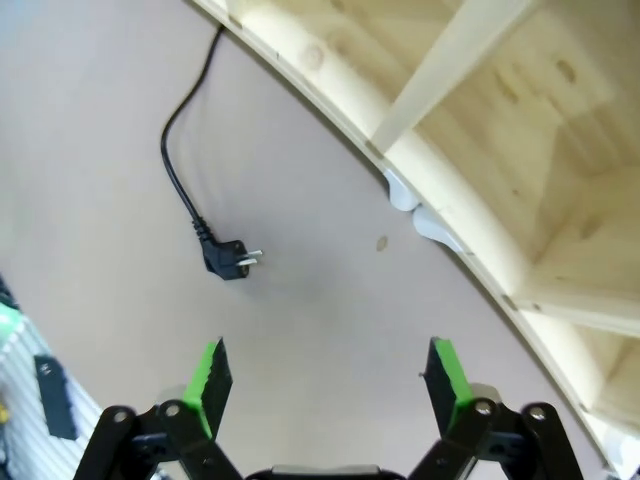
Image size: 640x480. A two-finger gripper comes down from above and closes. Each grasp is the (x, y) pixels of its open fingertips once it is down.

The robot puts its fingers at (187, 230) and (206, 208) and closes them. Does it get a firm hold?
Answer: Yes

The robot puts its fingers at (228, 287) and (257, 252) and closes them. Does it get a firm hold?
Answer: No

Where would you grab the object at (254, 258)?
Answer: [[185, 233], [209, 207]]

